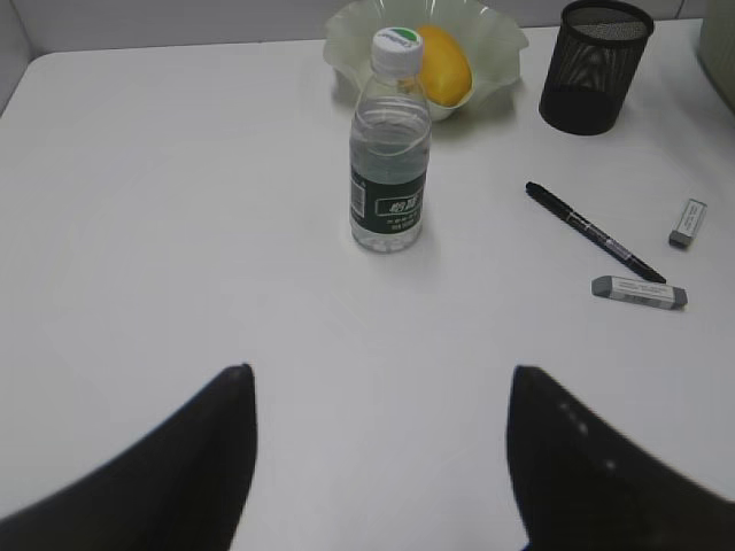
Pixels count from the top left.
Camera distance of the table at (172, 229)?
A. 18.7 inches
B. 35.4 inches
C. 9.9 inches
A.

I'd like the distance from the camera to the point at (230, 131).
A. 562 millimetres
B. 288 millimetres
A.

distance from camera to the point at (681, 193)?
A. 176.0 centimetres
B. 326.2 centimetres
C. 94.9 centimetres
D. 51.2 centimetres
D.

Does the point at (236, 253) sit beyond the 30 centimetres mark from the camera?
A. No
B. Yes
B.

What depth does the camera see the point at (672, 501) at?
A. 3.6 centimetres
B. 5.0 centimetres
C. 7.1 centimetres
C.

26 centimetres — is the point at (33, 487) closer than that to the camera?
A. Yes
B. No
B.

